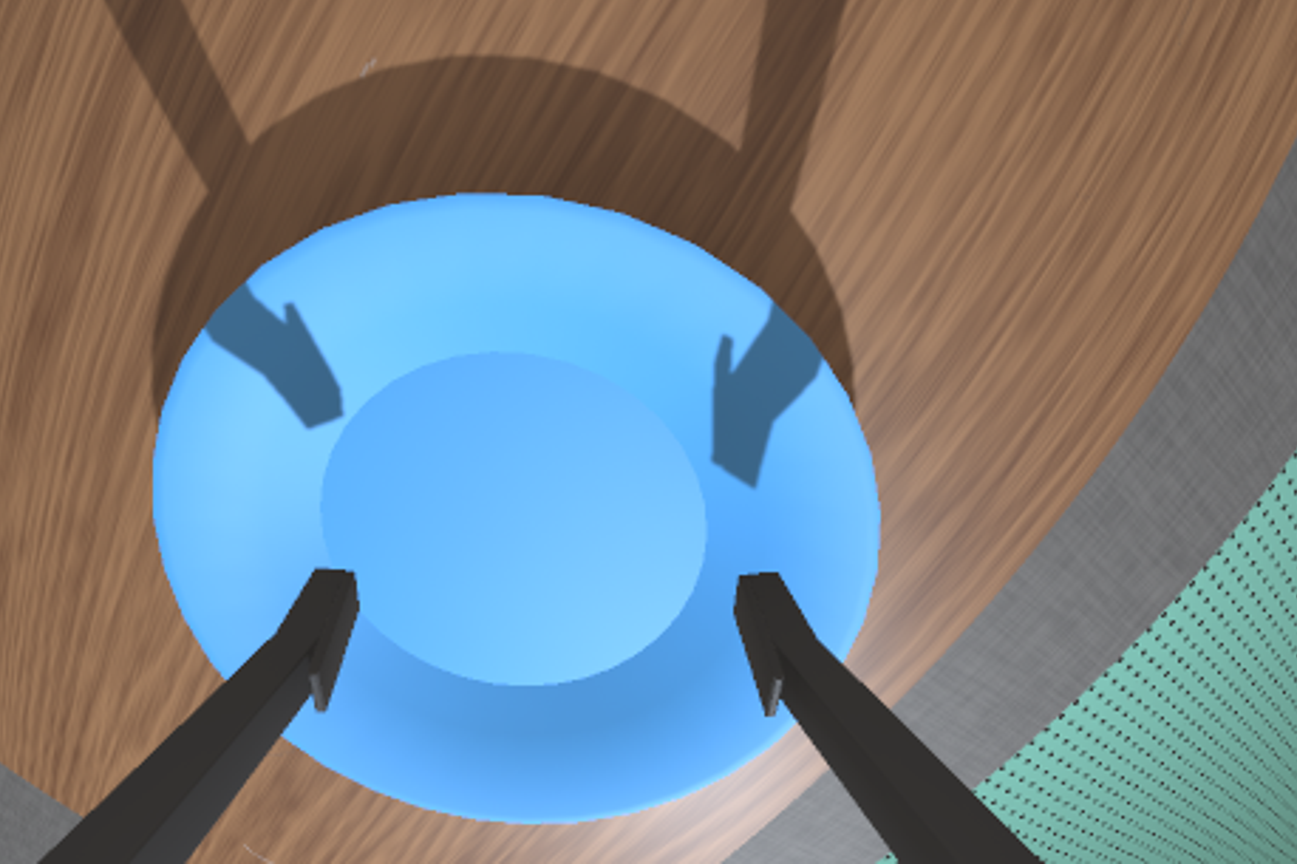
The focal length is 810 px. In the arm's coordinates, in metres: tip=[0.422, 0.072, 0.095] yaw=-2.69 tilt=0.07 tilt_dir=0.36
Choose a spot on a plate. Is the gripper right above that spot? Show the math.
Plate: pixel (513, 499)
Where the gripper would land: (555, 526)
Gap right in the image ≈ -0.009 m
Gap up in the image ≈ 0.007 m
Image right, in the arm's axes = (cos(yaw), sin(yaw)) = (cos(-2.69), sin(-2.69)) = (-0.900, -0.436)
Image up, in the arm's axes = (-sin(yaw), cos(yaw)) = (0.436, -0.900)
Move = gap right · image right + gap up · image up = -0.009 · (-0.900, -0.436) + 0.007 · (0.436, -0.900) = (0.011, -0.002) m
Goal = tip + move = (0.422, 0.072) + (0.011, -0.002) = (0.433, 0.070) m
Distance to move = √(0.011² + (-0.002)²) = 0.011 m
Lined up (within 0.02 m)? 0.011 < 0.02, so yes
